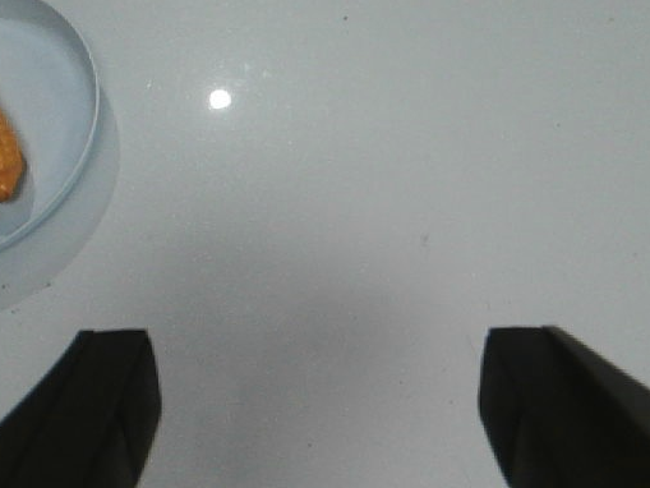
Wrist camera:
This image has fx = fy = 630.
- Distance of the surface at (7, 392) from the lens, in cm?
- 31 cm
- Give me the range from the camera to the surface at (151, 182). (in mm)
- 345 mm
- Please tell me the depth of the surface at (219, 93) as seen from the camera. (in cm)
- 36 cm
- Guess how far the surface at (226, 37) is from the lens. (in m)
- 0.38 m
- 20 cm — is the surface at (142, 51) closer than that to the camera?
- no
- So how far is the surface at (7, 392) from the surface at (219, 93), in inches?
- 8 in
